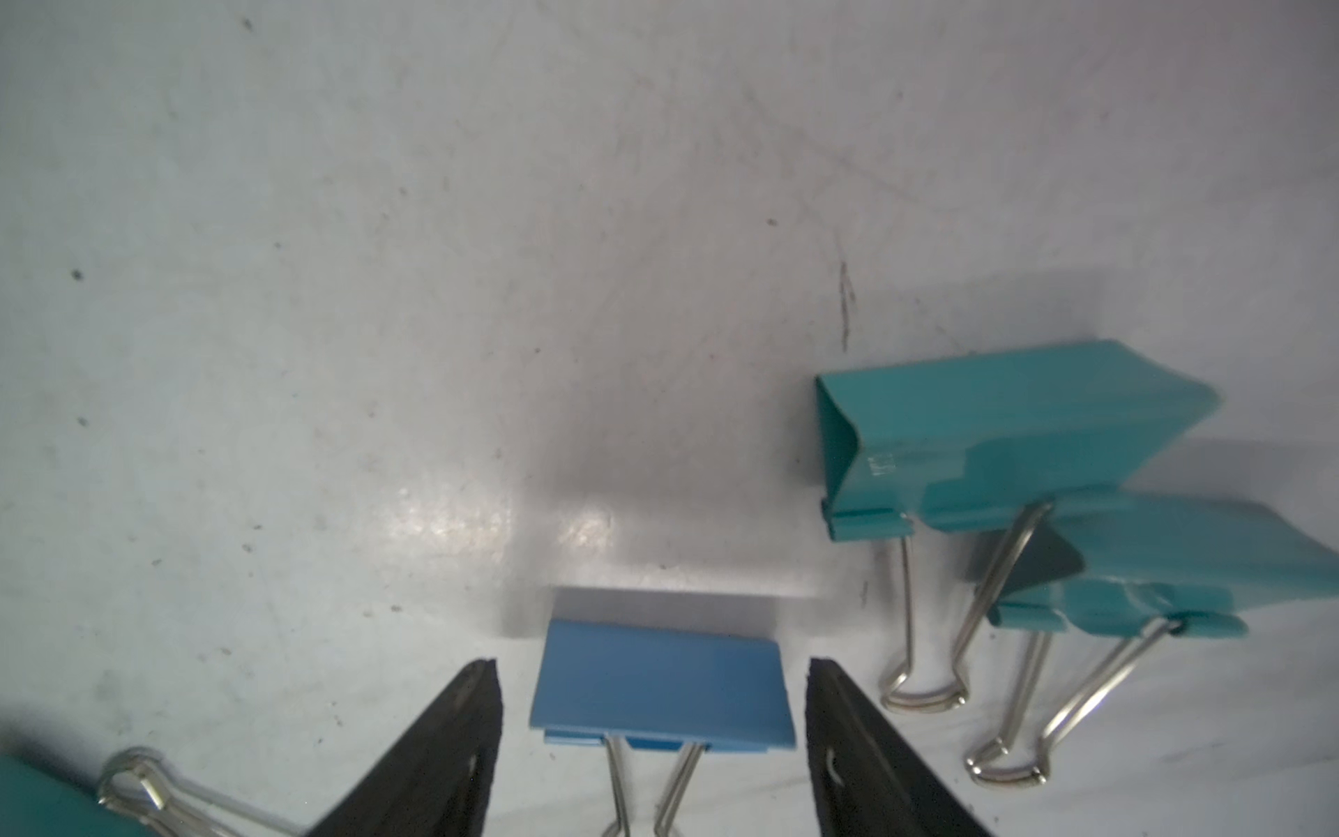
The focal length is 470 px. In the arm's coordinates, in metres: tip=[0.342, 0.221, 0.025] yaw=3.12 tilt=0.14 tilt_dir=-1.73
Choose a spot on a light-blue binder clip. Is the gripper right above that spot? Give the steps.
Light-blue binder clip: at (662, 688)
Where the gripper would land: (655, 686)
Gap right in the image ≈ 0.001 m
Gap up in the image ≈ 0.001 m
Image right, in the arm's axes = (cos(yaw), sin(yaw)) = (cos(3.12), sin(3.12)) = (-1.000, 0.022)
Image up, in the arm's axes = (-sin(yaw), cos(yaw)) = (-0.022, -1.000)
Move = gap right × image right + gap up × image up = 0.001 × (-1.000, 0.022) + 0.001 × (-0.022, -1.000) = (-0.001, -0.001) m
Target = tip + move = (0.342, 0.221) + (-0.001, -0.001) = (0.341, 0.220) m
Length of the move = √((-0.001)² + (-0.001)²) = 0.001 m
Lined up (within 0.02 m)? 0.001 < 0.02, so yes
